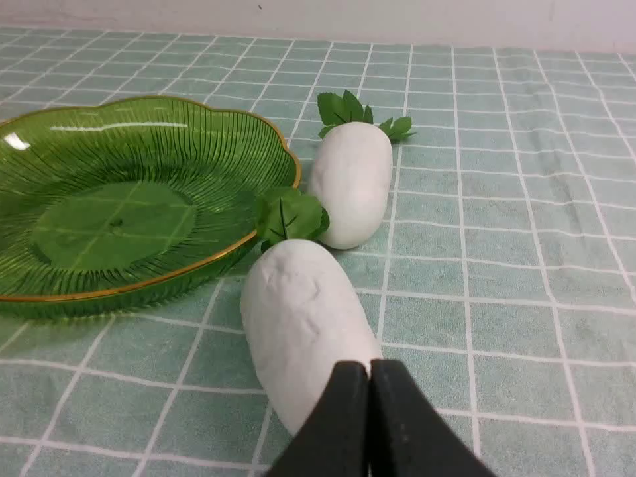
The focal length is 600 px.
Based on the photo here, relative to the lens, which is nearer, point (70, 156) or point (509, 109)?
point (70, 156)

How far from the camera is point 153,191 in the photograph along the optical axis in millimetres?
449

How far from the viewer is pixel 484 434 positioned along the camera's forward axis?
267mm

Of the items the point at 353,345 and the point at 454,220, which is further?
the point at 454,220

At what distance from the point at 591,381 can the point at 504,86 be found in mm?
392

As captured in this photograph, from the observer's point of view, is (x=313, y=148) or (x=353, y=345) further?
(x=313, y=148)

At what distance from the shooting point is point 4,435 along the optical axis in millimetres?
277

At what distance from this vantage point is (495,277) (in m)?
0.357

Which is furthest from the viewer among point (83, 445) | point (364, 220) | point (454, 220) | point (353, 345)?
point (454, 220)

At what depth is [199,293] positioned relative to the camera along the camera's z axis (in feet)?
1.143

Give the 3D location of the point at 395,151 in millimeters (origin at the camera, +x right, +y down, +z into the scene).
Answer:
(64, -72, 497)

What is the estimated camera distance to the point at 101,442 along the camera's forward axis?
272mm

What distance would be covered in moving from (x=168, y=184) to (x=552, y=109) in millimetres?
355

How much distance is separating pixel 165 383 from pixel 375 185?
0.569 feet

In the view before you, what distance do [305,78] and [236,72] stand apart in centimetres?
7.6

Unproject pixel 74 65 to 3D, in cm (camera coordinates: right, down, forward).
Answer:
(-26.5, -18.9, 67.7)

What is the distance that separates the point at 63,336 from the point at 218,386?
0.299ft

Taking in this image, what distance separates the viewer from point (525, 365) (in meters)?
0.299

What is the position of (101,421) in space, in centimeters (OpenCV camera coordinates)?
(-9.9, 8.4, 28.0)

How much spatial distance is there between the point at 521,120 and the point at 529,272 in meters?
0.225

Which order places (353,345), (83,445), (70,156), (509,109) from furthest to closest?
(509,109)
(70,156)
(83,445)
(353,345)

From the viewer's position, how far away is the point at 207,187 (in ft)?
1.469

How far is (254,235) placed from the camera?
1.106 feet
